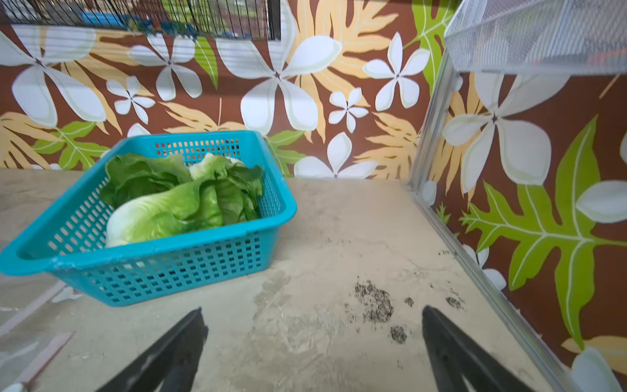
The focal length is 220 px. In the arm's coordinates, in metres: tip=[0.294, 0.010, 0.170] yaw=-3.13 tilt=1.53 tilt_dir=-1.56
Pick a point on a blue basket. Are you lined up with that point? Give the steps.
Blue basket: pixel (136, 272)
Where the gripper would land if it went straight down: below the picture
Offset right in the picture ≈ -0.183 m
Offset up in the picture ≈ 0.105 m
Picture right, in the arm's axes = (cos(yaw), sin(yaw)) = (cos(-3.13), sin(-3.13)) = (-1.000, -0.012)
Picture up, in the arm's axes = (-sin(yaw), cos(yaw)) = (0.012, -1.000)
Move = offset right × picture right + offset up × picture up = -0.183 × (-1.000, -0.012) + 0.105 × (0.012, -1.000) = (0.184, -0.103) m
Goal = tip + move = (0.294, 0.010) + (0.184, -0.103) = (0.478, -0.093) m
Distance to move = √(0.184² + (-0.103)²) = 0.211 m
Lined up (within 0.02 m)? 0.211 ≥ 0.02, so no
